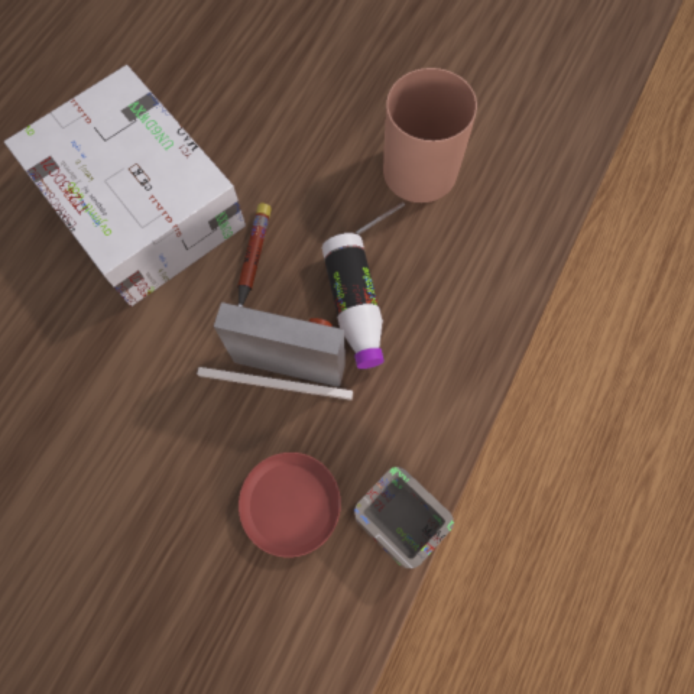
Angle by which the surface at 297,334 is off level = 0°
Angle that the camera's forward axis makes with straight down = 19°
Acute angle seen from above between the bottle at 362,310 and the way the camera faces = 11°
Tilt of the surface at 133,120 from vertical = 90°
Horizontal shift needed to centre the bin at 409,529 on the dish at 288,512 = 11.5cm
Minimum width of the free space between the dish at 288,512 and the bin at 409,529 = 1.5cm
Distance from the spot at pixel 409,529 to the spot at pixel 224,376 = 25.9cm
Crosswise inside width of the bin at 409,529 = 5.1cm
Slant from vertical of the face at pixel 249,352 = 0°
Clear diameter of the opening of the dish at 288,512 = 10.3cm
